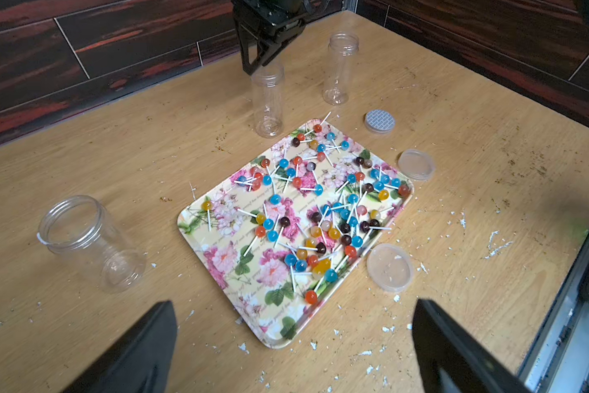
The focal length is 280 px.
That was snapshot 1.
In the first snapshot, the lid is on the right.
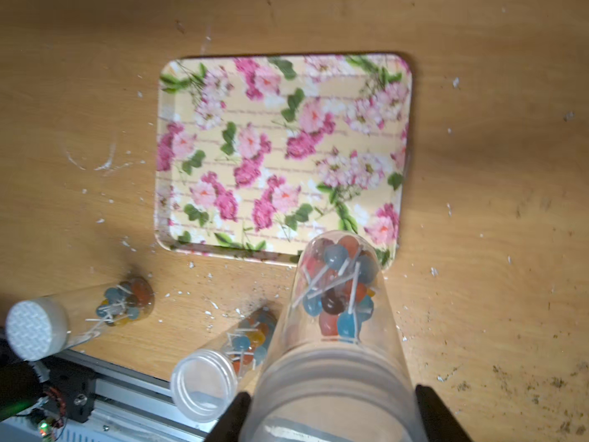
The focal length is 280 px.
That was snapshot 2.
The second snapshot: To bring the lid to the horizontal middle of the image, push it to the right.
